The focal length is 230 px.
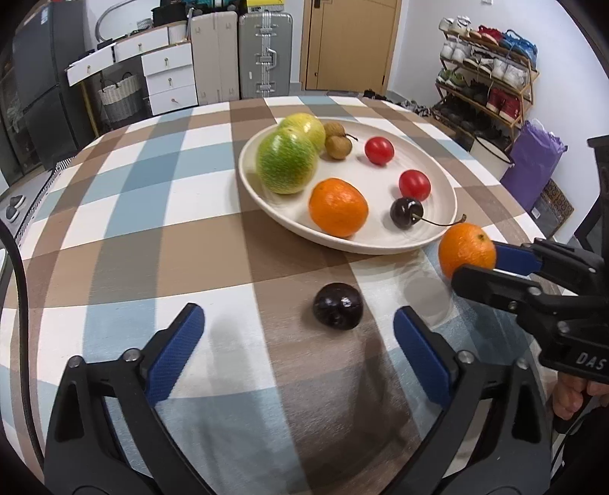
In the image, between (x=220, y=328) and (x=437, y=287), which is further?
(x=437, y=287)

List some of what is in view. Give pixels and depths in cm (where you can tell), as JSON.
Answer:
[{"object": "cream plate", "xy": [437, 174], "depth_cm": 20.3}, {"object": "shoe rack", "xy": [490, 75]}, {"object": "purple bag", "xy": [533, 156]}, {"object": "loose dark cherry", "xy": [338, 305], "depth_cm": 11.4}, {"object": "round table", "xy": [152, 229], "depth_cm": 16.4}]

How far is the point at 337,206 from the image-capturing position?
0.141m

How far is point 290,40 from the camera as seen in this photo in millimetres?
1080

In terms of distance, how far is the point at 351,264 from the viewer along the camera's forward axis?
0.510ft

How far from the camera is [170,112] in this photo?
1.276 m

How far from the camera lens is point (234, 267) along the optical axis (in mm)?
148

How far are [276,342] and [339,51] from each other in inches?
89.24

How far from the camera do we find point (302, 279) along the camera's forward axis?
0.480ft

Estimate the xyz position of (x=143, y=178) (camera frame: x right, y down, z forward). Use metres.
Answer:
(-0.167, -0.065, 0.208)

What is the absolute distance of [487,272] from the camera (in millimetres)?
90

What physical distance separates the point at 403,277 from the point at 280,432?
0.125 metres

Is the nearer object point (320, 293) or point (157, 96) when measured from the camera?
point (320, 293)

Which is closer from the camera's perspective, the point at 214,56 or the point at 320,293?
the point at 320,293

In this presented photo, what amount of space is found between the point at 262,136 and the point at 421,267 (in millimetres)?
186

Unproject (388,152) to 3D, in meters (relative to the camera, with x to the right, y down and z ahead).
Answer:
(0.094, -0.089, 0.218)

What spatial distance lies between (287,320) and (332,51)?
2.226 meters

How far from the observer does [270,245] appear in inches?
6.38
